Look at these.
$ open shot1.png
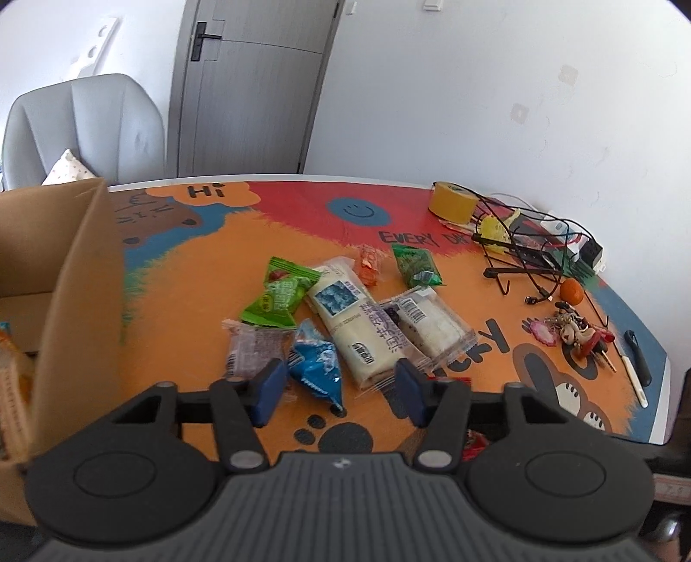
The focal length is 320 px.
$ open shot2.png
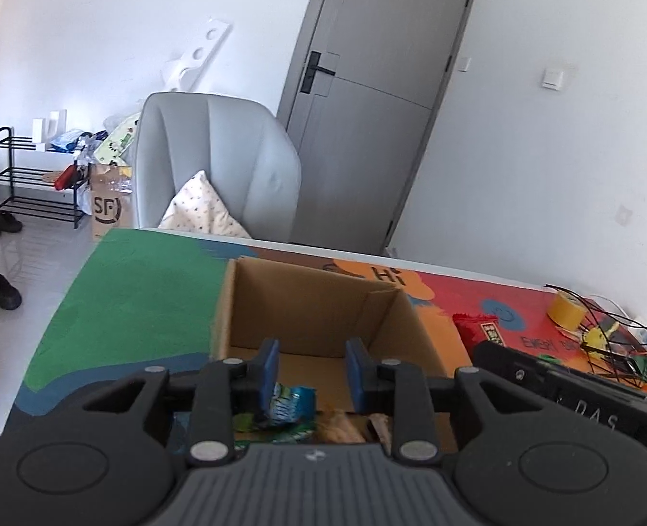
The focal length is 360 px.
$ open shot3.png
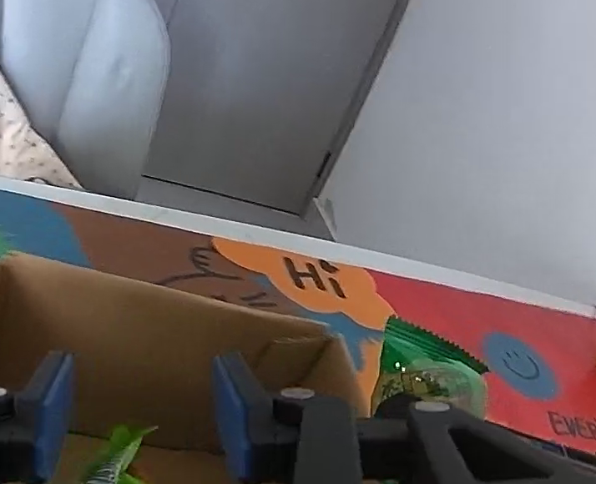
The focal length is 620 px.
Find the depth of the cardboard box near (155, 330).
25.4cm or so.
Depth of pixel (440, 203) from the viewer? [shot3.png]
That's 163.4cm.
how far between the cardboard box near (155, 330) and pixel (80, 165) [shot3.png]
68.6cm
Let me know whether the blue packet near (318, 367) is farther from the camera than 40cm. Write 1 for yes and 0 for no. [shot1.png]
0
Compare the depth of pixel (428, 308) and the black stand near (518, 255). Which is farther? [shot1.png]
That would be the black stand near (518, 255).
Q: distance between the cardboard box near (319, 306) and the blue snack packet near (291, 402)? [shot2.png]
Around 9.4cm.
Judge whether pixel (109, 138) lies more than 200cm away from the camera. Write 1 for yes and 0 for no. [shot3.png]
0
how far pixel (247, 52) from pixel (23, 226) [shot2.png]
~156.4cm
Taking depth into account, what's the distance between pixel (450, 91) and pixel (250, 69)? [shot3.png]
About 65.7cm.
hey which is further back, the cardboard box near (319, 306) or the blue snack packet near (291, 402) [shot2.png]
The cardboard box, it's more distant.
